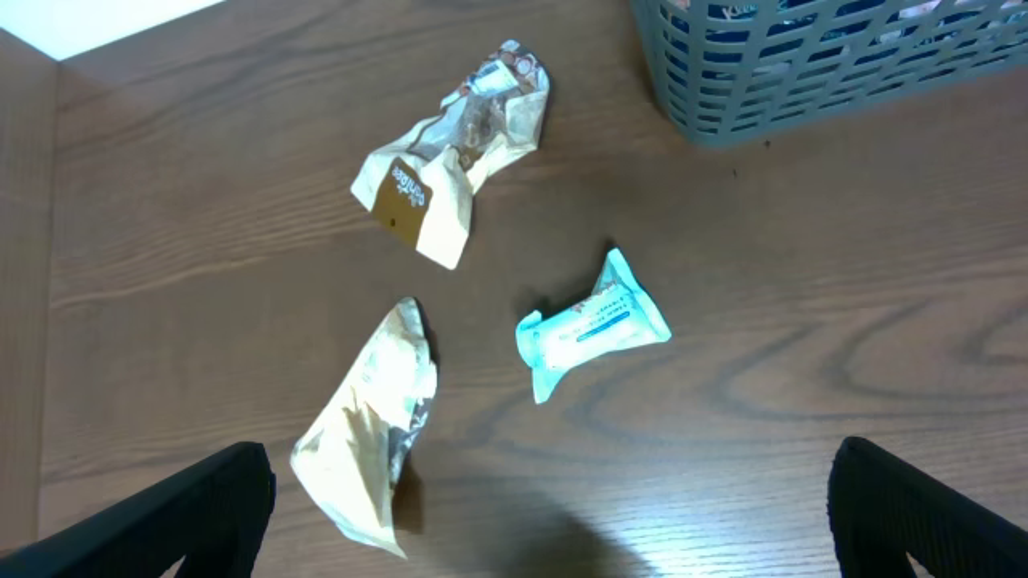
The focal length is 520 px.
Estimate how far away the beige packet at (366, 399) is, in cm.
43.5
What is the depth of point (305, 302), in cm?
52.7
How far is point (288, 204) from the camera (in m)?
0.556
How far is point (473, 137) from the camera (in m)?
0.489
